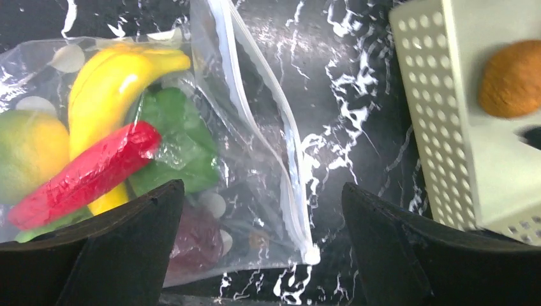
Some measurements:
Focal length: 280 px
Operator: If this photo were flipped top-to-bottom, on which side would the red chili @ (122, 152) appear, left or right?
Robot: left
Operator: If this photo were flipped top-to-bottom, would the brown fruit @ (510, 89) appear to the left or right of the red chili @ (122, 152)?
Robot: right
Operator: Within the frame, could more equal-width items be lined up side by side to the left of the yellow banana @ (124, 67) than to its right?
Robot: no
Operator: Suppose a calibration error shifted a marker from the brown fruit @ (510, 89) to the yellow banana. In which direction is the shift, right or left?
Robot: left
Operator: Reading the photo as a north-up map, which of the yellow banana or the red chili @ (122, 152) would you reach first when walking in from its southern edge?
Robot: the red chili
Operator: In pixel coordinates where y counts downward from the top row, which of the red chili @ (122, 152) or the yellow banana has the larger y value?
Robot: the red chili
